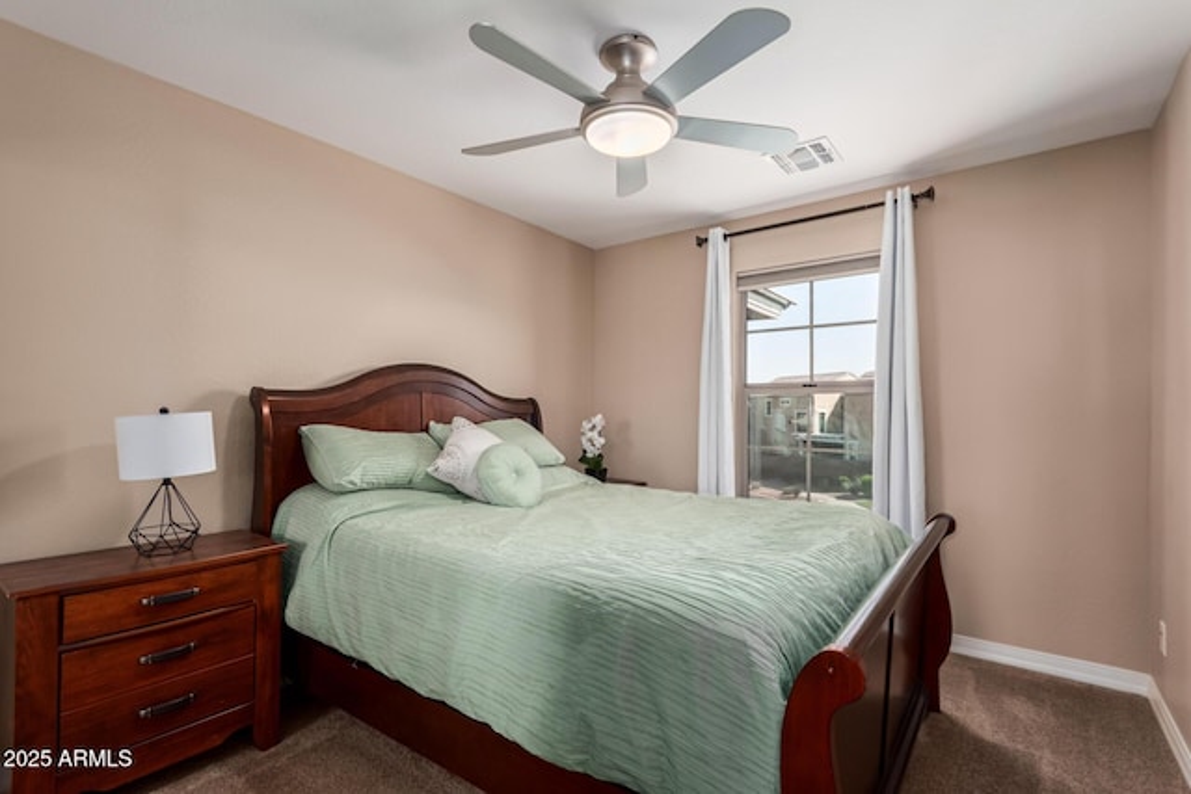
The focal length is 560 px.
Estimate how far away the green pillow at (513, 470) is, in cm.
257.0
